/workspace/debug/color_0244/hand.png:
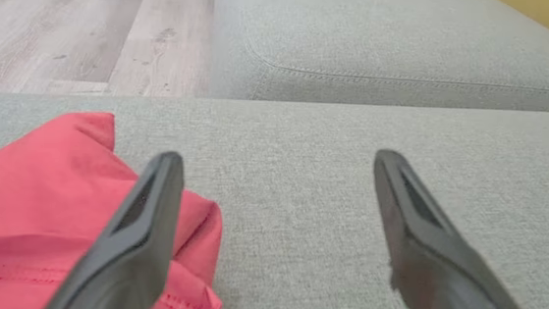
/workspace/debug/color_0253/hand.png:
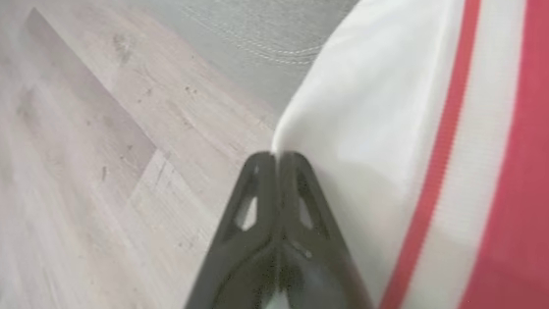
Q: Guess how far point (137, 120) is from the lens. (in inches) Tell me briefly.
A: Roughly 43.3 inches from the viewpoint.
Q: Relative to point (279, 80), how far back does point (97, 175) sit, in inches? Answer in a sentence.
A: My estimate is 30.2 inches.
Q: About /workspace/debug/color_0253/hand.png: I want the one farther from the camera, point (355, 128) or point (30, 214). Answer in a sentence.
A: It would be point (30, 214).
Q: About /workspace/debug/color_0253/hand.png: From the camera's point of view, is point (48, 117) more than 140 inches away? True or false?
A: False.
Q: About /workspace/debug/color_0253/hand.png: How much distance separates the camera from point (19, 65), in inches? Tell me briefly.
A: Around 68.5 inches.
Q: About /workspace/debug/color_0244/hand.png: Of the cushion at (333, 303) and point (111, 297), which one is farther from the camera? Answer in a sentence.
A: I think the cushion at (333, 303).
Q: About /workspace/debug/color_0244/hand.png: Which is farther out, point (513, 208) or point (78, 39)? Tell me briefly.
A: point (78, 39)
